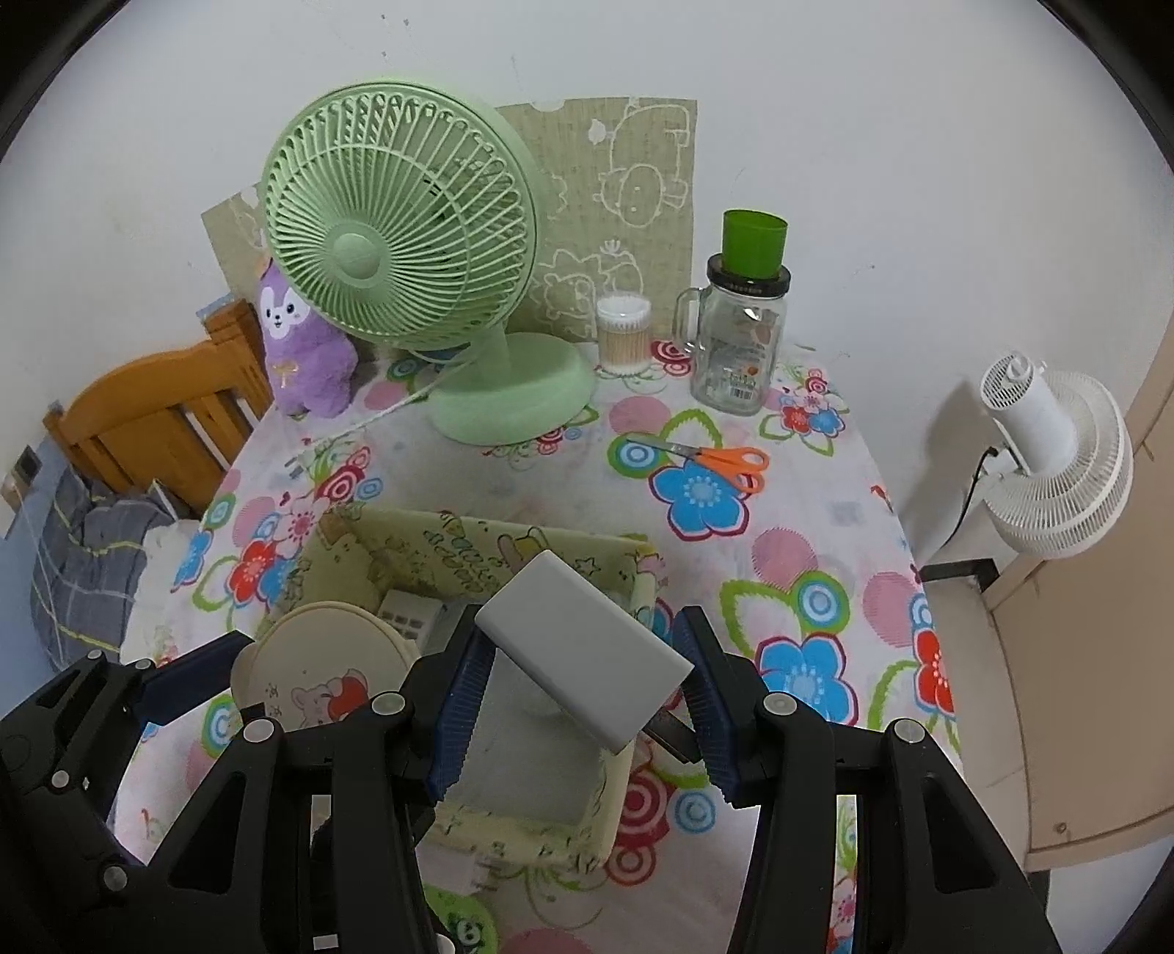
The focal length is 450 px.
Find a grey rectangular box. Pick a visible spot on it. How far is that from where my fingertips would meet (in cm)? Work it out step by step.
Where the fingertips would meet: pixel (587, 627), depth ~ 12.9 cm
Grey rectangular box: pixel (584, 650), depth ~ 9.3 cm
Ahead = object depth - fingertip depth = 9.3 - 12.9 = -3.6 cm
Right of the fingertips ~ -0.1 cm
Down from the fingertips ~ -0.5 cm
Straight-line distance = sqrt(ahead**2 + right**2 + down**2) = sqrt((-3.6)**2 + (-0.1)**2 + (-0.5)**2) = 3.6 cm
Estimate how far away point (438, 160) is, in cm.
18.3
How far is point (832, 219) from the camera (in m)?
0.37
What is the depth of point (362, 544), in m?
0.27
